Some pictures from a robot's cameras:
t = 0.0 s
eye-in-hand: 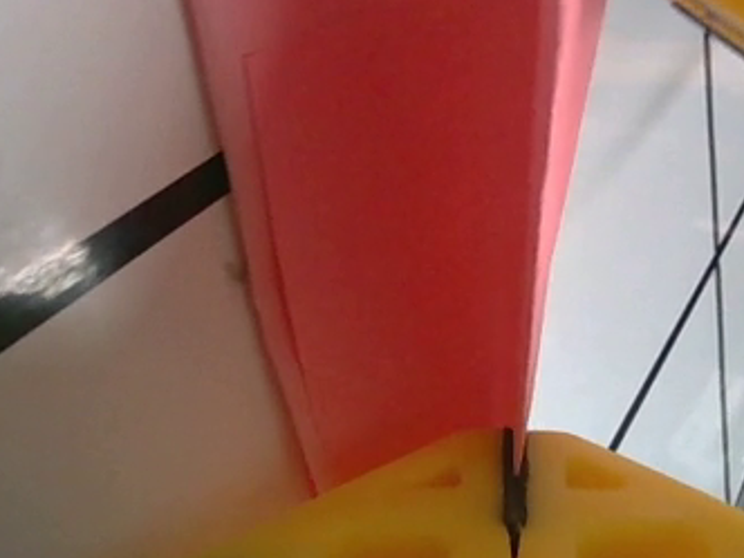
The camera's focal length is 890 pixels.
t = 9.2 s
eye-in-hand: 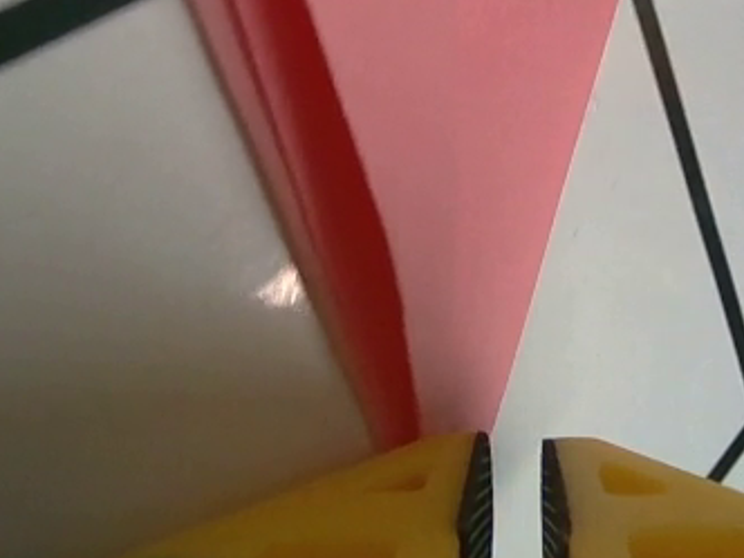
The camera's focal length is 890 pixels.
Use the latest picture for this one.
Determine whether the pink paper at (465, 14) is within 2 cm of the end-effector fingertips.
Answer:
No.
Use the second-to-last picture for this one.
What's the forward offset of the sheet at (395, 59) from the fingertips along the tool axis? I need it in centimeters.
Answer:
0.8 cm.
